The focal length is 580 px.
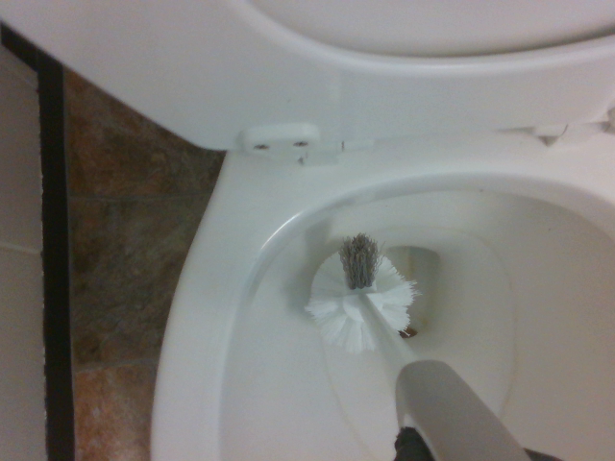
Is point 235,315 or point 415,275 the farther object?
point 415,275

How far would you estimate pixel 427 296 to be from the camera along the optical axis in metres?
0.572

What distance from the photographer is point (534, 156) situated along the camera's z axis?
35.4 centimetres

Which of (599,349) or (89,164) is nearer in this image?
(599,349)

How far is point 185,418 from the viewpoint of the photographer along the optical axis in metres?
0.306

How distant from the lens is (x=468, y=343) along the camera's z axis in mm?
522

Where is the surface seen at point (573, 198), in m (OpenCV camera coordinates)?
(0.166, -0.015, 0.370)

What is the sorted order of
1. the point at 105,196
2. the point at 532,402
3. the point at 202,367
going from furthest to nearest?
1. the point at 105,196
2. the point at 532,402
3. the point at 202,367

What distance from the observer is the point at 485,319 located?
513 millimetres

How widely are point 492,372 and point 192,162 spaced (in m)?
0.451

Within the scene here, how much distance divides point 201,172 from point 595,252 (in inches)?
19.52

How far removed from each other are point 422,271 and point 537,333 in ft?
0.451

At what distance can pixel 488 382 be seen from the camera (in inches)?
19.66

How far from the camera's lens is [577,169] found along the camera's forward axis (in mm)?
354

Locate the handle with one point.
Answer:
(452,404)

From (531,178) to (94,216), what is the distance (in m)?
0.556

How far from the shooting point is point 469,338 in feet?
1.714

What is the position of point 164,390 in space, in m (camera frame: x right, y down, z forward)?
(-0.076, 0.088, 0.306)
